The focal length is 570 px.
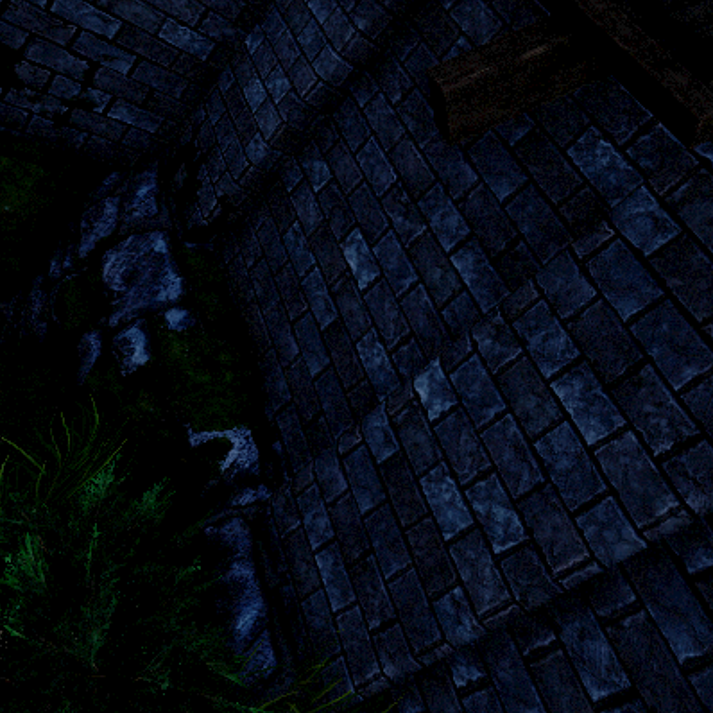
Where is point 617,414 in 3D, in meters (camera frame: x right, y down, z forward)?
(0.93, 0.20, 1.98)

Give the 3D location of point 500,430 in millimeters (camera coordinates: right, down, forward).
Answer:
(585, 287, 2306)

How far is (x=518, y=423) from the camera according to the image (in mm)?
2251

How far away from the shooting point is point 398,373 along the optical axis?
2.97 meters

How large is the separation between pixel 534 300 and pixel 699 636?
1.28 meters

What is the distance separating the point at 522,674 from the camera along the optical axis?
2.41 metres

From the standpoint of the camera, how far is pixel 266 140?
3.62m

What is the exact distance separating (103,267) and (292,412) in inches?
68.4

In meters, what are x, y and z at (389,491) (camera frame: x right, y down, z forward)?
(0.16, 0.59, 2.68)

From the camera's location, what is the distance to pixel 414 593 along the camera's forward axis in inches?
100

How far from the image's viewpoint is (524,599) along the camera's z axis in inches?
86.9

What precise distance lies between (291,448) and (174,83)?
112 inches

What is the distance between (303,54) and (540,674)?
346 cm

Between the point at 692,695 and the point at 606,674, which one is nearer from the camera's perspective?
the point at 692,695

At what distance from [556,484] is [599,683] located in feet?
2.43

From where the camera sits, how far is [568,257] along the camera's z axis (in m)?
2.15

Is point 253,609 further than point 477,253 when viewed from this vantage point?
Yes

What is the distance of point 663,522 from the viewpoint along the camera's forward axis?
187 centimetres

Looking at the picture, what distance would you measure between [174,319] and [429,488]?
2.08 metres

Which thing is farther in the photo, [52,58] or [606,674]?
[52,58]

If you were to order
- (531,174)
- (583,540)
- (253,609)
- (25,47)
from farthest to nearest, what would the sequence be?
(25,47) > (253,609) > (531,174) > (583,540)

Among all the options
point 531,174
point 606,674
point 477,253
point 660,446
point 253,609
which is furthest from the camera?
point 253,609

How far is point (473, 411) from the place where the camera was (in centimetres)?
240
